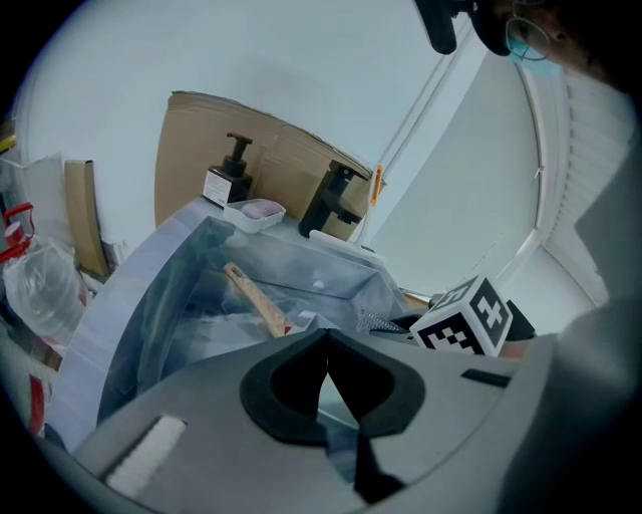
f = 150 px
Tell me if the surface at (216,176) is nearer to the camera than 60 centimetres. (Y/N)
Y

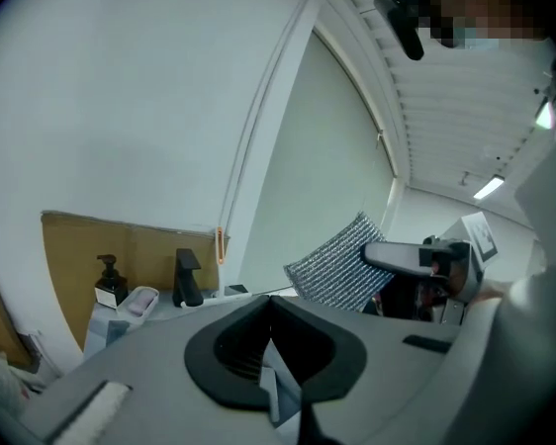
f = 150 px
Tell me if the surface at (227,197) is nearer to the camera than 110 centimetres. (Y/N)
Y

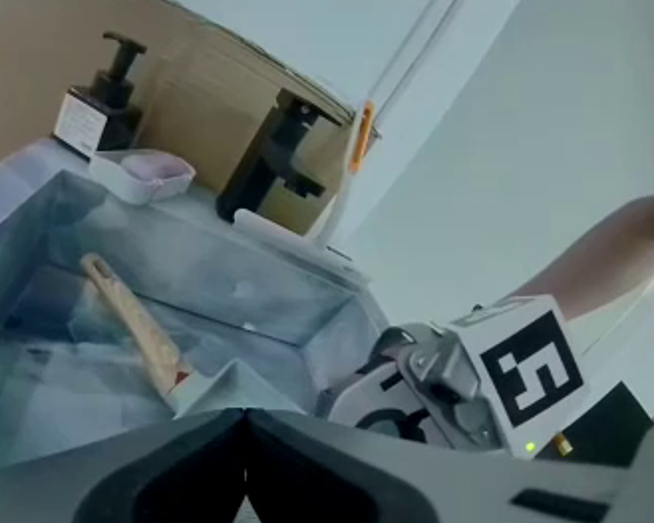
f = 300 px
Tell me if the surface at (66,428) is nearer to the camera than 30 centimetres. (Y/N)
Y

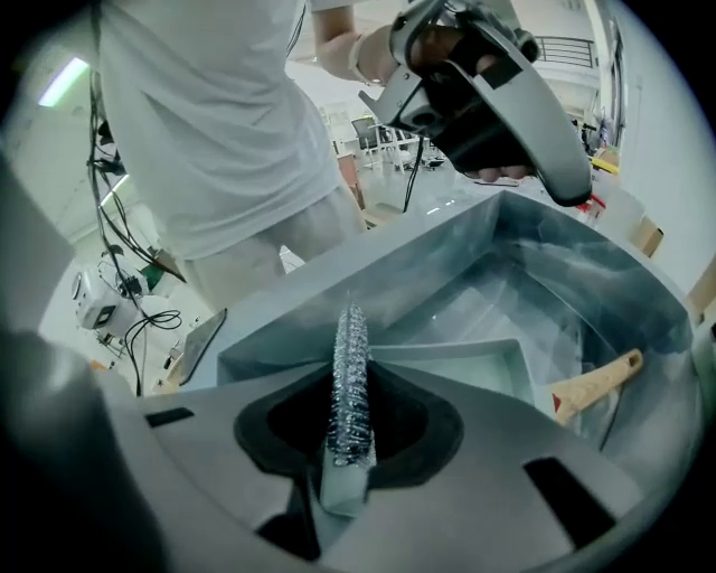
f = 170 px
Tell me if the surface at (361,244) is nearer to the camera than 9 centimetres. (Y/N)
N

